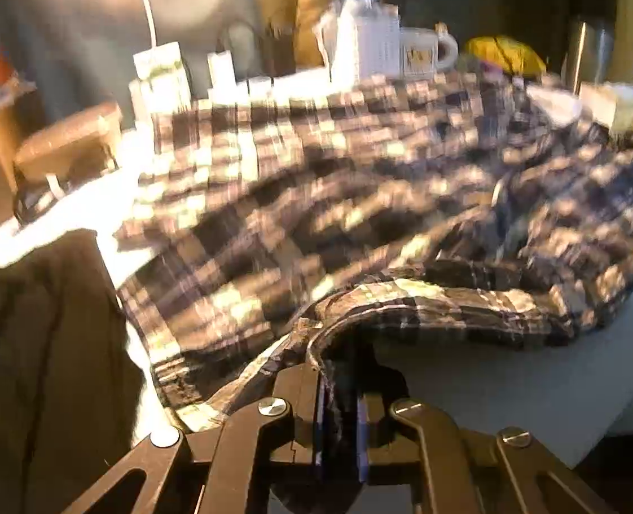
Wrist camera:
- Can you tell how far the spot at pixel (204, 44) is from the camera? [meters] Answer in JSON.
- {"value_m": 0.425}
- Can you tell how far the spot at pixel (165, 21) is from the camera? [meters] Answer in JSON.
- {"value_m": 0.372}
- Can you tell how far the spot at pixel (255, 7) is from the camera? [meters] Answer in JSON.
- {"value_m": 0.411}
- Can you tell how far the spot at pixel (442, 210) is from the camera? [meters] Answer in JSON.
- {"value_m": 0.218}
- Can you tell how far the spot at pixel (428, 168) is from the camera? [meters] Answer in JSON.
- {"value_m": 0.254}
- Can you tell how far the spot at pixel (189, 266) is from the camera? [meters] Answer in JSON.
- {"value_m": 0.206}
